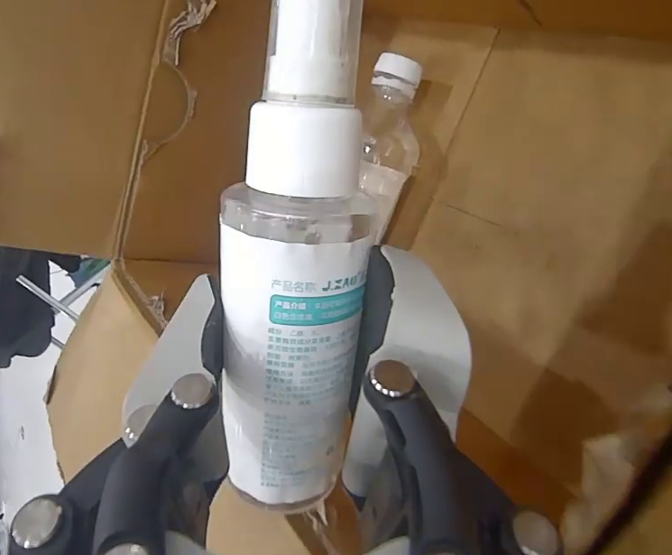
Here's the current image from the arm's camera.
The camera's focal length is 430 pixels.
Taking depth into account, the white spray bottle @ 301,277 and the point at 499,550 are 6.5cm apart.
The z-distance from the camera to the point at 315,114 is 9.8cm.
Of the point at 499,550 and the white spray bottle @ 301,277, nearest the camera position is the point at 499,550.
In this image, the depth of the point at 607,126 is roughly 22.9cm.
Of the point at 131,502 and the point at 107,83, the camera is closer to the point at 131,502.
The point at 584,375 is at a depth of 23.1cm.
